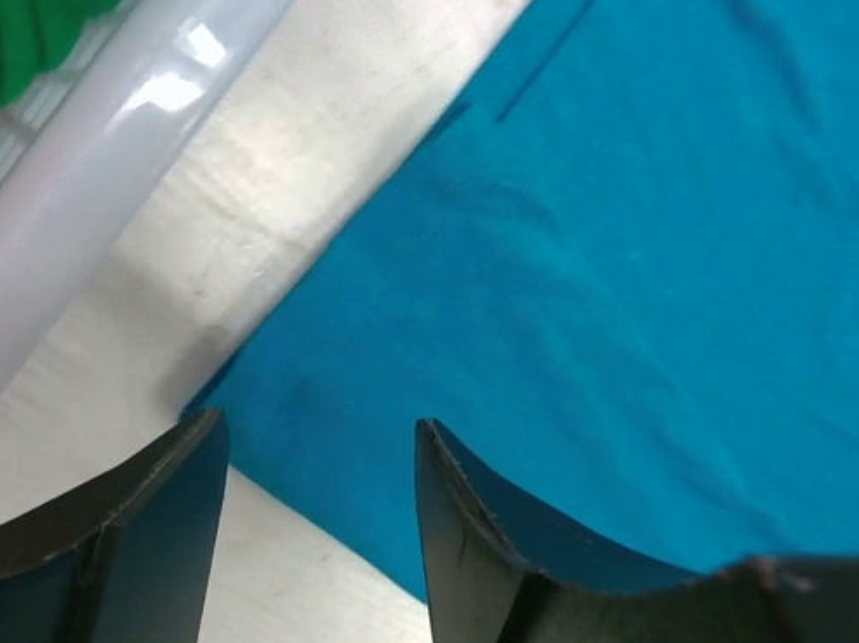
Input: fingertips to the cloth at pixel (x=628, y=268), forward component along the gripper's pointing direction only? I need it in inches. Return JSON.
Output: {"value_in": 3.4}
Input: What is the lateral distance, with direction, from the gripper tips to the cloth at pixel (x=628, y=268)? I need it in inches. Return JSON. Use signs: + is right.
Output: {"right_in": 4.0}
